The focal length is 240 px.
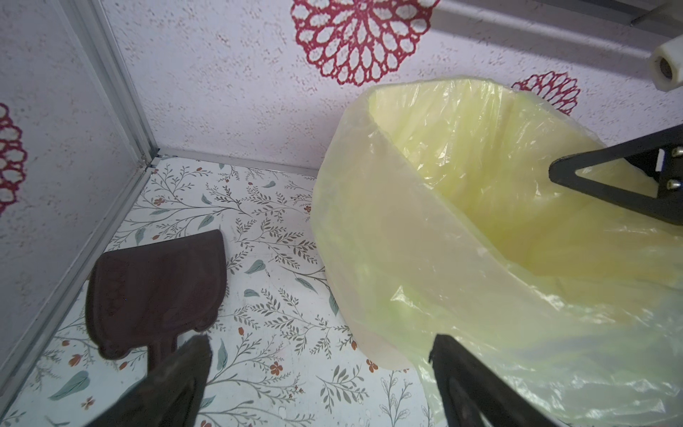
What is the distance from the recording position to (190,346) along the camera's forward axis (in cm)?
7.6

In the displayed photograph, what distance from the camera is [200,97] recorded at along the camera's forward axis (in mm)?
439

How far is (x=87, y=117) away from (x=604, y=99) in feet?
2.93

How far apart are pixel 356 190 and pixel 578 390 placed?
15.9 centimetres

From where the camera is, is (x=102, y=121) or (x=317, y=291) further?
(x=102, y=121)

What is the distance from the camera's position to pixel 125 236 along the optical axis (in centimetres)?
37.1

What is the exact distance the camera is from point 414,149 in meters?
0.28

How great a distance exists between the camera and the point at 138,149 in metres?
0.49

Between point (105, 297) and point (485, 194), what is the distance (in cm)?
49.1

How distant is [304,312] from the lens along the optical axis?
1.145 ft

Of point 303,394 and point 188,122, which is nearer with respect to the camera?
point 303,394

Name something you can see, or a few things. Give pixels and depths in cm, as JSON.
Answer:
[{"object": "dark brown dustpan", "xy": [155, 289], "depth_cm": 32.7}]

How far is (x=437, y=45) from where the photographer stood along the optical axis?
1.241ft

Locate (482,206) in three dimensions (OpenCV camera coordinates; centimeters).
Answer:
(19.7, -0.6, 29.1)

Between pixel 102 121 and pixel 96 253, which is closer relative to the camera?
pixel 96 253

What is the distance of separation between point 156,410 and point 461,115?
32.0 cm

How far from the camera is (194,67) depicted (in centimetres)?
40.2

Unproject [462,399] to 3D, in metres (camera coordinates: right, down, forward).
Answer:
(0.047, 0.058, 0.079)
